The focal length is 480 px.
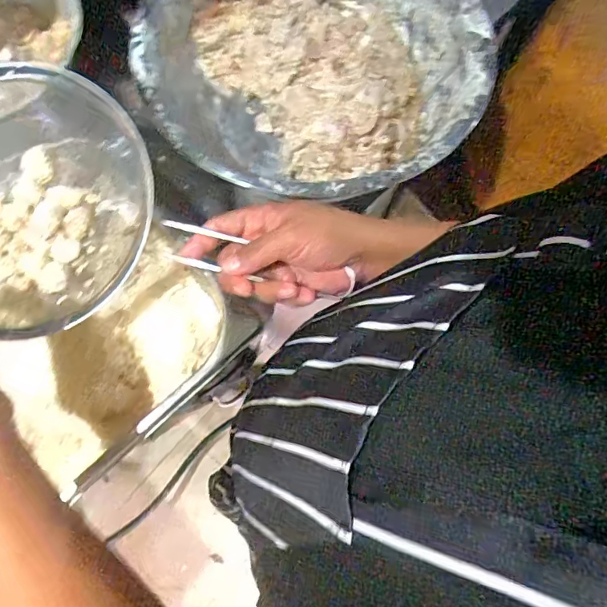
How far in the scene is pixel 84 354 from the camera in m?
0.401

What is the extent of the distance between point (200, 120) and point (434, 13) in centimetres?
28.5

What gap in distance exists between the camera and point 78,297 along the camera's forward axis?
1.212ft

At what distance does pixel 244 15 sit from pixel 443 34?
218mm

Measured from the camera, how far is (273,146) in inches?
21.31

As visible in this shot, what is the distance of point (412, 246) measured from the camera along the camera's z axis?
0.359 m

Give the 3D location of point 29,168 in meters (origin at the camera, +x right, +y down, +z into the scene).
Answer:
(-0.232, -0.114, 0.379)

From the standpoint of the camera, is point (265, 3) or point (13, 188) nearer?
point (13, 188)

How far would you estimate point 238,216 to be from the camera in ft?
1.153

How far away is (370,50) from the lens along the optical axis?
19.83 inches

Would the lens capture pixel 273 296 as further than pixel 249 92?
No

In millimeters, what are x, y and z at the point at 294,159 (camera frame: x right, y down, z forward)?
(-11, -156, 506)

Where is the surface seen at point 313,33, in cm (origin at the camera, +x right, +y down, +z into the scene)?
(1.0, -29.2, 50.2)

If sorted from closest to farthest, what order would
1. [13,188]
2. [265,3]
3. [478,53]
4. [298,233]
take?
[298,233] < [13,188] < [478,53] < [265,3]

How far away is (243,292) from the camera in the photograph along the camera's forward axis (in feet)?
1.142

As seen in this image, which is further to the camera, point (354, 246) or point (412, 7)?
point (412, 7)

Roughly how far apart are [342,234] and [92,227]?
211 mm

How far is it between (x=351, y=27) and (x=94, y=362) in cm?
43.4

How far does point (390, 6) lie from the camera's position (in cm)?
54.0

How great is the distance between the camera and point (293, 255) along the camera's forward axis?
1.107 feet

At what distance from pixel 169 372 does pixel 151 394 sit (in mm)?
23

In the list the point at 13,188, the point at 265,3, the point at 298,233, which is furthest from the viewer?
the point at 265,3

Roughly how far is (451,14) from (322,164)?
0.210 meters
